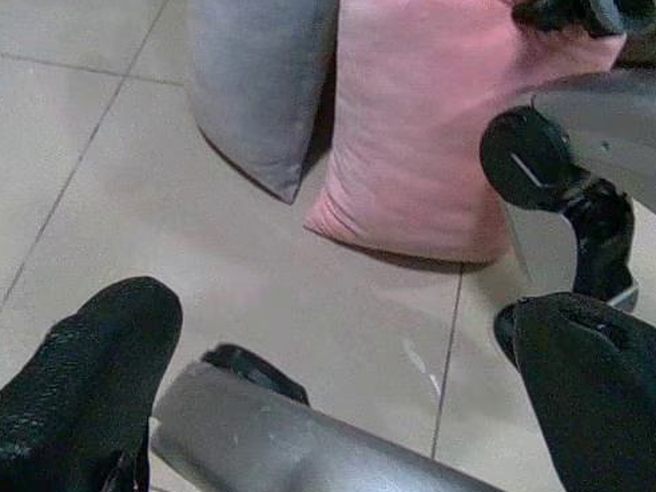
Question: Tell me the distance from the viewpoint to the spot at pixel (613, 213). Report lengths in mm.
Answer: 459 millimetres, roughly.

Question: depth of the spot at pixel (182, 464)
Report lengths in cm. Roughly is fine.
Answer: Roughly 27 centimetres.

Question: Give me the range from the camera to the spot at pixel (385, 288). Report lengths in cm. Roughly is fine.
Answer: Looks like 70 centimetres.

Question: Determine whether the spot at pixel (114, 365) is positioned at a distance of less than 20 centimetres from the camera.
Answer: Yes

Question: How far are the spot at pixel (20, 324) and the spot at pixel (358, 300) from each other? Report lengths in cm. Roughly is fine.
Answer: It comes to 44 centimetres.

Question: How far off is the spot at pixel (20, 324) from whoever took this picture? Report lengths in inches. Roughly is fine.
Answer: The depth is 27 inches.

